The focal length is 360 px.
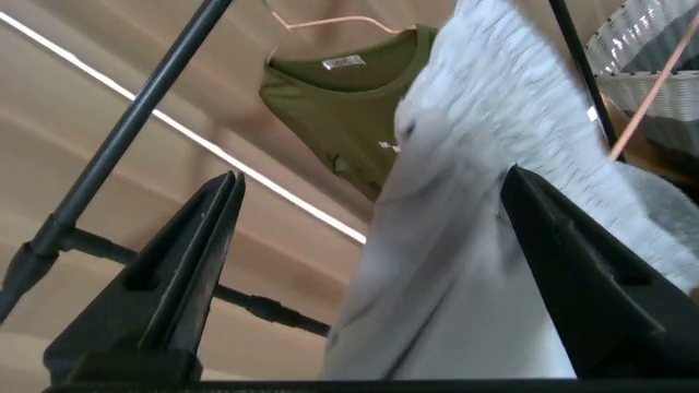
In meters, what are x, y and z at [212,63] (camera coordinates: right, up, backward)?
(-0.187, 0.185, -0.488)

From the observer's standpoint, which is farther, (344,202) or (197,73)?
(344,202)

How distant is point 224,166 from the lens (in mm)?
549

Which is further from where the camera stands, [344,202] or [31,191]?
[344,202]

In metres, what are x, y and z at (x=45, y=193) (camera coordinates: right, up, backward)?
(-0.383, 0.003, -0.440)

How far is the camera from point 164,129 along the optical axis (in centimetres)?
48.2

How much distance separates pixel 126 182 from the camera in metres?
0.481

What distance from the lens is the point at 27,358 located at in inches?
19.12

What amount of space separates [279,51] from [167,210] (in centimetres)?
29.1

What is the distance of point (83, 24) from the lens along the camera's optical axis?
0.409 metres

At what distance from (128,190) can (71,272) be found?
0.139 meters

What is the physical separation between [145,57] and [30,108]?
0.141 m

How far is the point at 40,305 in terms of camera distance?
47.7 cm

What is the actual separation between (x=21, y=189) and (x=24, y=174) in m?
0.020

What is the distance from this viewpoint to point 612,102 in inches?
28.37

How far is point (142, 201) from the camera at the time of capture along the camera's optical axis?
49.9 centimetres

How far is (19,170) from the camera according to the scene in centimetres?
41.8

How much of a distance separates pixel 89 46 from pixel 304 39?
0.281 metres

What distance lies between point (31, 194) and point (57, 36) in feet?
0.637

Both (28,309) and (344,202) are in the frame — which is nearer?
(28,309)

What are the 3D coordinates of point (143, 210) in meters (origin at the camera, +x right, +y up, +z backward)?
(-0.294, -0.020, -0.505)
